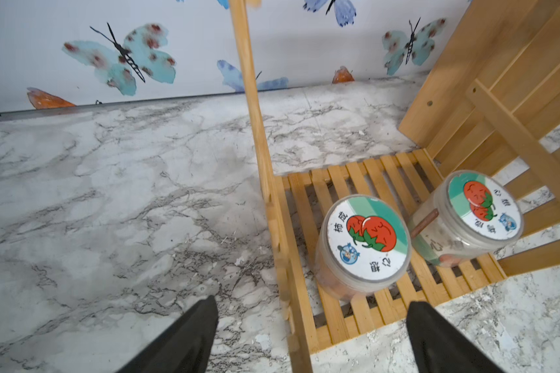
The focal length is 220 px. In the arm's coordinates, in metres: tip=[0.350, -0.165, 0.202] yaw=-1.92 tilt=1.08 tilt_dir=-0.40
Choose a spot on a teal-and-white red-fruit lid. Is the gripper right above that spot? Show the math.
Teal-and-white red-fruit lid: pixel (368, 240)
Spot straight below the gripper: (305, 319)
Error right in the image ≈ 0.060 m
Error up in the image ≈ 0.063 m
Image right, in the arm's axes = (cos(yaw), sin(yaw)) = (cos(-1.92), sin(-1.92)) = (-0.342, -0.940)
Image up, in the arm's axes = (-sin(yaw), cos(yaw)) = (0.940, -0.342)
Move = error right × image right + error up × image up = 0.060 × (-0.342, -0.940) + 0.063 × (0.940, -0.342) = (0.039, -0.078) m
Goal = tip + move = (0.350, -0.165) + (0.039, -0.078) = (0.389, -0.243) m
Distance to move = √(0.039² + (-0.078)²) = 0.087 m
Lined up (within 0.02 m)? 0.087 ≥ 0.02, so no
